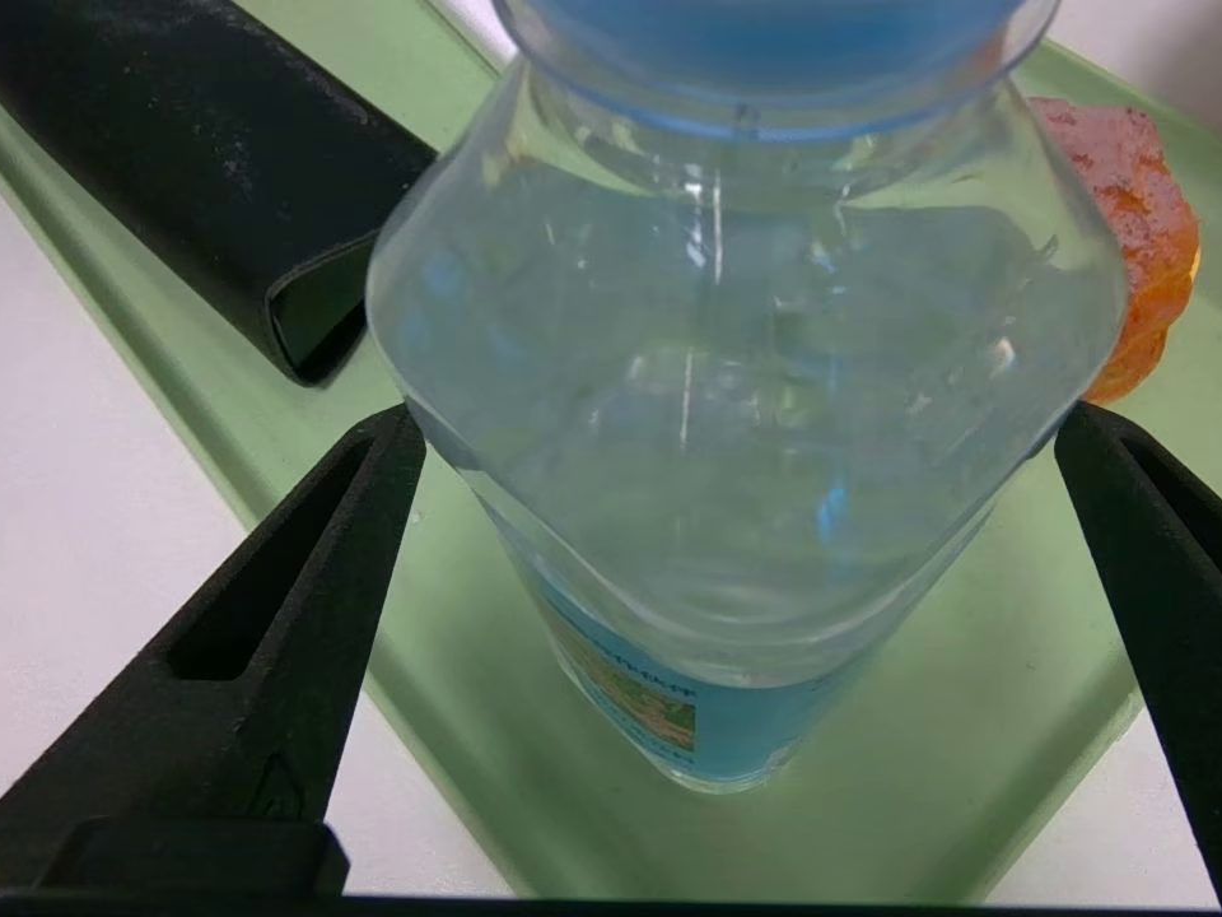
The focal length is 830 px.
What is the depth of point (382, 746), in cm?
17.6
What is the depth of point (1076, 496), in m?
0.11
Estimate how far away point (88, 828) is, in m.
0.06
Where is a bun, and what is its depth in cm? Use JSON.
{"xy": [1130, 191], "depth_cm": 16.8}
